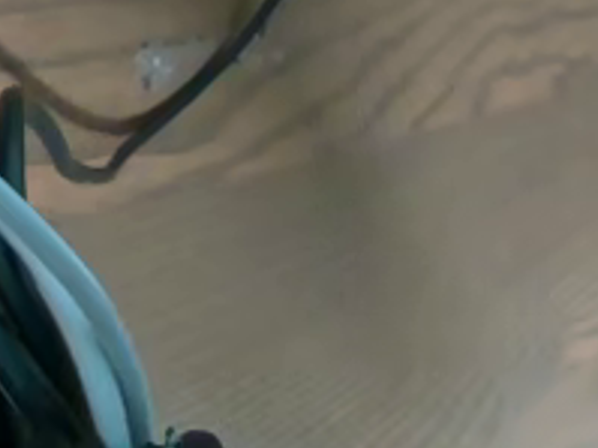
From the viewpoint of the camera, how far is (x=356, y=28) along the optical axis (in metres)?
0.424

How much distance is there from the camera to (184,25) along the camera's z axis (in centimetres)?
33.0

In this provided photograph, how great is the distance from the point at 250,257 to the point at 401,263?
0.118 meters

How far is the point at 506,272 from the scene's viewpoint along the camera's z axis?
575 millimetres

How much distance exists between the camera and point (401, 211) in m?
0.469

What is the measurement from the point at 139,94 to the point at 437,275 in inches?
9.15

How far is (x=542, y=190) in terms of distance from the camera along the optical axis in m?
0.615

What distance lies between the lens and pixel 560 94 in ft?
2.065

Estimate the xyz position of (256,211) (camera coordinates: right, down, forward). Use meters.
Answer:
(-0.017, -0.005, 0.373)

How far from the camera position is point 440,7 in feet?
1.600

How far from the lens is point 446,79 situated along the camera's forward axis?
499 millimetres

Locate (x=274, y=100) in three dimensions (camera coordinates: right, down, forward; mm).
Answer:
(-10, -48, 378)

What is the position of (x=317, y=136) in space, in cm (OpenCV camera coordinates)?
(0.6, -3.6, 40.5)

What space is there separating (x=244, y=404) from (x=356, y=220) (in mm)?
101

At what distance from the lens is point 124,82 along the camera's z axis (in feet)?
1.010
